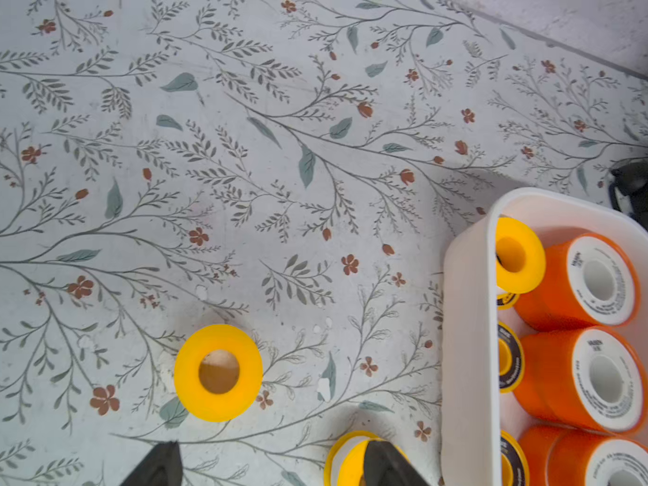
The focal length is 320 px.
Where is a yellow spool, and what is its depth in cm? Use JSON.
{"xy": [213, 407], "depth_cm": 20.1}
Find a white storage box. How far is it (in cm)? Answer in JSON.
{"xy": [480, 410], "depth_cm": 19.9}
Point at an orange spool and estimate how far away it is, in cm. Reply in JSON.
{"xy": [587, 293], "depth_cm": 24.0}
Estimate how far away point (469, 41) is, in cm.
34.6
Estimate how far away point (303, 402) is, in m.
0.234
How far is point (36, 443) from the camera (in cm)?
20.0
